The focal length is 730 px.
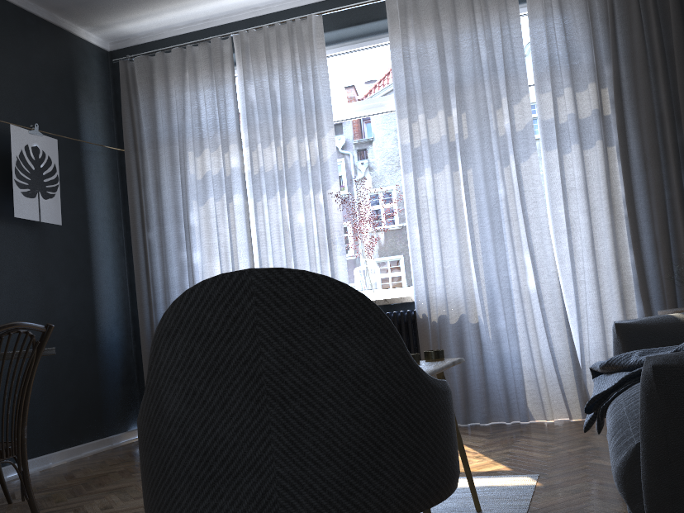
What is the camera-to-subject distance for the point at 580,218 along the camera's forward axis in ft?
14.3

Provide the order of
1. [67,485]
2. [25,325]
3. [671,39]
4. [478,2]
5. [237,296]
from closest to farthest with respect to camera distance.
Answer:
1. [237,296]
2. [25,325]
3. [67,485]
4. [671,39]
5. [478,2]

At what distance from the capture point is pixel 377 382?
1.25 meters

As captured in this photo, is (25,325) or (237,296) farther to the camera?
(25,325)

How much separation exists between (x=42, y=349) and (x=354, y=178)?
260 centimetres

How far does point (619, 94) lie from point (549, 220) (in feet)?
2.74

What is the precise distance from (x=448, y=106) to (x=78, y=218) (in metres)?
2.63

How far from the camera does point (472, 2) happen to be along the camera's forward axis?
15.1 ft

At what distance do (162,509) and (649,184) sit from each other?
12.2ft

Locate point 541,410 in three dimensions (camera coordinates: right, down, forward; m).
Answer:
(1.19, 0.92, 4.31)

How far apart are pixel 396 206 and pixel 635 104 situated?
5.54ft

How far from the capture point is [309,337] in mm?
1205

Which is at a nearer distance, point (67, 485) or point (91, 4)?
point (67, 485)

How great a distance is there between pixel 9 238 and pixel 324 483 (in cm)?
390

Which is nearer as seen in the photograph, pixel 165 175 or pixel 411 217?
pixel 411 217

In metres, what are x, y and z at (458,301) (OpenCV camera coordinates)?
(0.73, 0.28, 4.55)

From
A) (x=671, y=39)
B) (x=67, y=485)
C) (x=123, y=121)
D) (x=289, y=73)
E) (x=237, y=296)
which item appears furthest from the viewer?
(x=123, y=121)

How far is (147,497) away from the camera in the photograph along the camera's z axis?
1372 millimetres

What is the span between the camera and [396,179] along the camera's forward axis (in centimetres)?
515

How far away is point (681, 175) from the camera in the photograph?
163 inches

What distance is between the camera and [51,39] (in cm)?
514

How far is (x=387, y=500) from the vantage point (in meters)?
1.25

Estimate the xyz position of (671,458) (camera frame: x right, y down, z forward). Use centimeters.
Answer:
(55, 34, 120)
